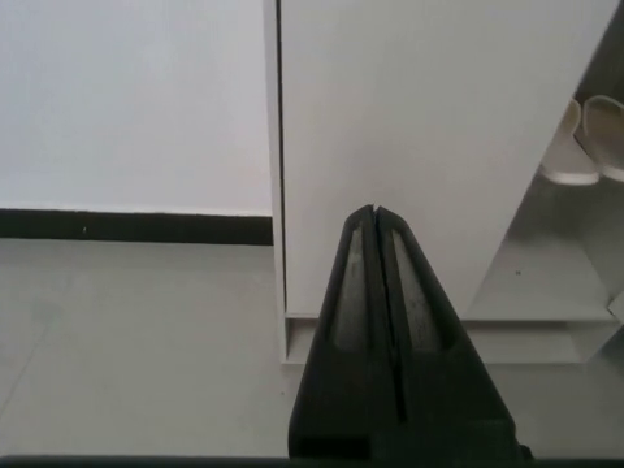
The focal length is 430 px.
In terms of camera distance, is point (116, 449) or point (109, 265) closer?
point (116, 449)

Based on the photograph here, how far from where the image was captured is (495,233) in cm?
34.4

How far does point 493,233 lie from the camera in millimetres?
344

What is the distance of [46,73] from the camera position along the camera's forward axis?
48.2cm

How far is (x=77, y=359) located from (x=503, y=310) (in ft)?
1.621

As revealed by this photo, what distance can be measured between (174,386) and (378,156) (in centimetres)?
36.4

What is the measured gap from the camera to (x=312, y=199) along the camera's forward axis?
31.7 cm

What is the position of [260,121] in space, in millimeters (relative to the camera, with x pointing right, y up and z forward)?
(-60, 134, 512)

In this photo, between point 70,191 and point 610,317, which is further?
point 70,191

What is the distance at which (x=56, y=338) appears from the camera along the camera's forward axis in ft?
1.748

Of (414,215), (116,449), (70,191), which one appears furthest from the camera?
(70,191)

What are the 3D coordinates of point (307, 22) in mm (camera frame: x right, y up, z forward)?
(-2, 115, 231)

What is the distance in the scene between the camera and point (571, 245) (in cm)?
52.3

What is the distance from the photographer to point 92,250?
62.8 centimetres

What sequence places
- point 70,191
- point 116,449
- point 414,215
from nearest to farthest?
point 414,215
point 116,449
point 70,191

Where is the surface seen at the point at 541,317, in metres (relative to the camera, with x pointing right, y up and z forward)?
(0.252, -0.092, 0.447)

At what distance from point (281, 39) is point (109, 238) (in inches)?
19.62

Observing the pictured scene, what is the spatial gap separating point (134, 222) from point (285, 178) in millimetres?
391

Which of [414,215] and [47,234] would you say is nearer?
[414,215]

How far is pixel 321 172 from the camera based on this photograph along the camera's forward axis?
300 millimetres

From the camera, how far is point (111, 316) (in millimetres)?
555

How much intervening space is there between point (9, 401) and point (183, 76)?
0.403 metres

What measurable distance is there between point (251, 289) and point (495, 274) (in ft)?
1.039
